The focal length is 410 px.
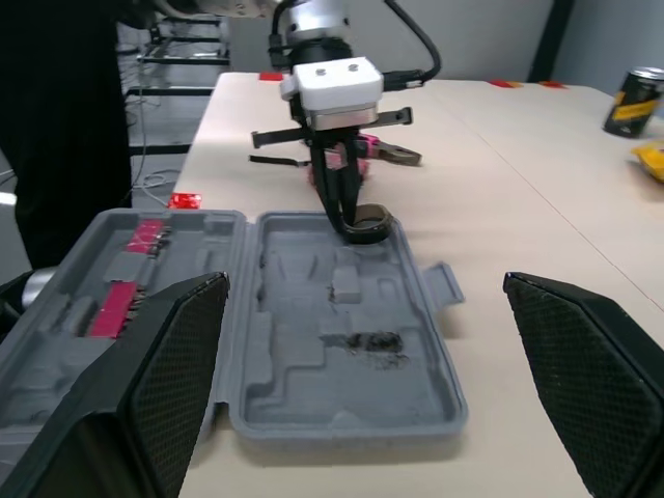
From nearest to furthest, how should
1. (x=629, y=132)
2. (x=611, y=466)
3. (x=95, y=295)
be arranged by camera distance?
(x=611, y=466), (x=95, y=295), (x=629, y=132)

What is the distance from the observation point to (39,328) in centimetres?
24.7

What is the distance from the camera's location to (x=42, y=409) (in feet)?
0.68

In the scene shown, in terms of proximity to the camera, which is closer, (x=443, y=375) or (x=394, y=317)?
(x=443, y=375)

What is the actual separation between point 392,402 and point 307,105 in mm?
177

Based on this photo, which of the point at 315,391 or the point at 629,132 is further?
the point at 629,132

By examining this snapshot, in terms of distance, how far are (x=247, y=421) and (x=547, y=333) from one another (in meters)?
0.16

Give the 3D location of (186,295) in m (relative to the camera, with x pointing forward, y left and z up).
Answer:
(0.079, 0.028, -0.008)

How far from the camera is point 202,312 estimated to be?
0.08m

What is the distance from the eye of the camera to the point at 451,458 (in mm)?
197

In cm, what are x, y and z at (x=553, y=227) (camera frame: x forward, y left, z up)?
(36.9, -20.3, 2.4)

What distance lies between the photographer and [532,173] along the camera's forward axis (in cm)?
45.7

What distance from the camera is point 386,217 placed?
1.084 ft

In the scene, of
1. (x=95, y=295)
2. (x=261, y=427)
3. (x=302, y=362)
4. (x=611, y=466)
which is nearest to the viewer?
(x=611, y=466)

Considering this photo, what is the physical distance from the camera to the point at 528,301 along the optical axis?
0.09 meters

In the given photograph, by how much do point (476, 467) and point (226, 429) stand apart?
0.406 feet

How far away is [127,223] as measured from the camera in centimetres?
33.3

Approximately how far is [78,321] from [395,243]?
223mm

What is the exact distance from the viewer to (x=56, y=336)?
0.24 m

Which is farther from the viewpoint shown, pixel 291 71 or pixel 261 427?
pixel 291 71

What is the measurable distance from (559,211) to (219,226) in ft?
1.05

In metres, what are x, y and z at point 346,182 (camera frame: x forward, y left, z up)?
(0.303, -0.011, 0.053)

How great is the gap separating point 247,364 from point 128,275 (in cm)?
12.0
